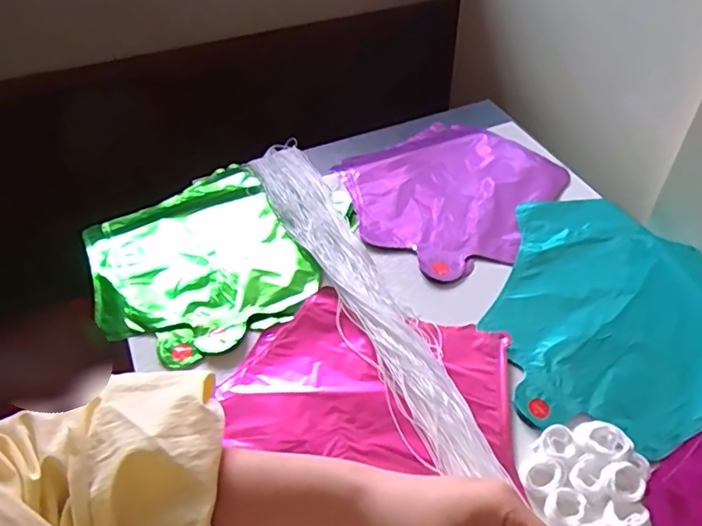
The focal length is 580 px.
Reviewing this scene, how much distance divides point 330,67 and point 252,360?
72.8 centimetres

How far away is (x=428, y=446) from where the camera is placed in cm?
41.0

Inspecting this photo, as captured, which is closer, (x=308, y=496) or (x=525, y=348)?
(x=308, y=496)

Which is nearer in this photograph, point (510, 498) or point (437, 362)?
point (510, 498)

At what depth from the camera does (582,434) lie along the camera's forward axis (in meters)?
0.41

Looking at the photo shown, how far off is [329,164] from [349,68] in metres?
0.46

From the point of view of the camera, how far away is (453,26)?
1.00m

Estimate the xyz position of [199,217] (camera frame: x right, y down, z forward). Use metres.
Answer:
(-0.160, -0.048, 0.610)

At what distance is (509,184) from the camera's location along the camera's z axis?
623 millimetres

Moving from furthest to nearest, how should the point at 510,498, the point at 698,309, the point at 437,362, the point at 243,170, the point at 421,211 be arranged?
the point at 243,170 > the point at 421,211 > the point at 698,309 > the point at 437,362 > the point at 510,498

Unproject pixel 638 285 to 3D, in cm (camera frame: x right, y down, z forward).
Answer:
(25.8, 2.0, 51.7)

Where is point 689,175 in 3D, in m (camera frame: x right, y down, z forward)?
(0.332, -0.086, 0.566)

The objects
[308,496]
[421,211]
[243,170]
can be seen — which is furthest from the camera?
[243,170]

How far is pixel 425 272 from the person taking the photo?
20.97 inches

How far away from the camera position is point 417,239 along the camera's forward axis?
0.56 metres

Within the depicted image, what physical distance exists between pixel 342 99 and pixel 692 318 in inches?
30.36

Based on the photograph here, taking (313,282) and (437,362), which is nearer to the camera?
(437,362)

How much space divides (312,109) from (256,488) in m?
0.88

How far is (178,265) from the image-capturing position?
620 mm

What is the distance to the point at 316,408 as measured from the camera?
432 mm

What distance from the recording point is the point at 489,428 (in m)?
0.42

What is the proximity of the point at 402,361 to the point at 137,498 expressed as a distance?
20.7 centimetres

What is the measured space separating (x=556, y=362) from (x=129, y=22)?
943 millimetres
